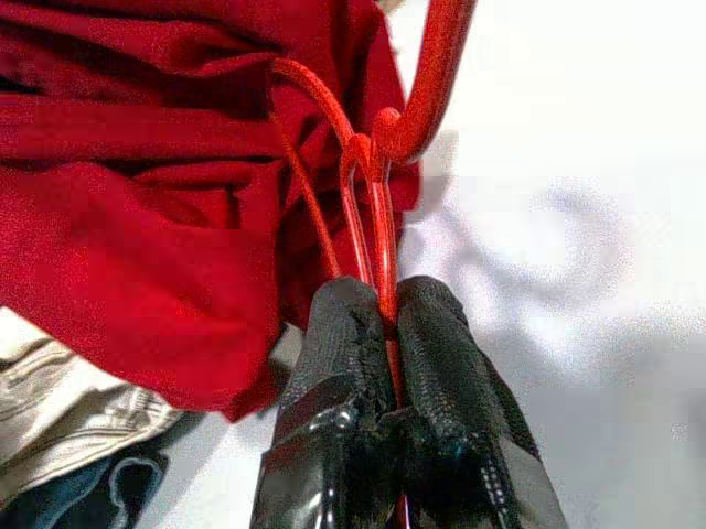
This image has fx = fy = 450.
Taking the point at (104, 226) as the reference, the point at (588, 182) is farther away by 1.4 inches.
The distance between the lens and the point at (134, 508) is 12.6 inches.
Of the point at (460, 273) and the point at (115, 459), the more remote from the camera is the point at (115, 459).
